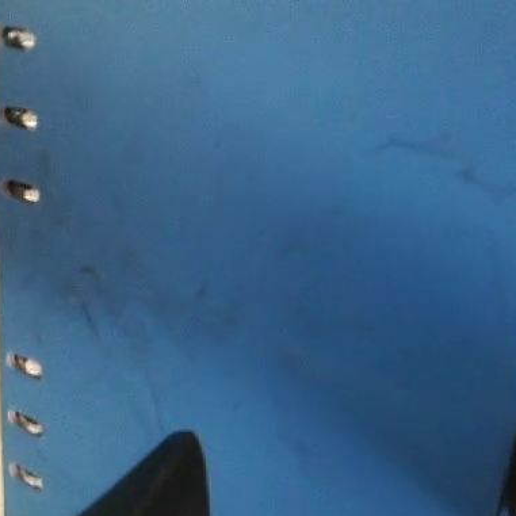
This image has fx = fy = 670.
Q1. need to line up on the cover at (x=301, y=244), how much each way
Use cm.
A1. 1.1 left and 4.0 up

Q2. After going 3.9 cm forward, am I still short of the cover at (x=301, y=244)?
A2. No

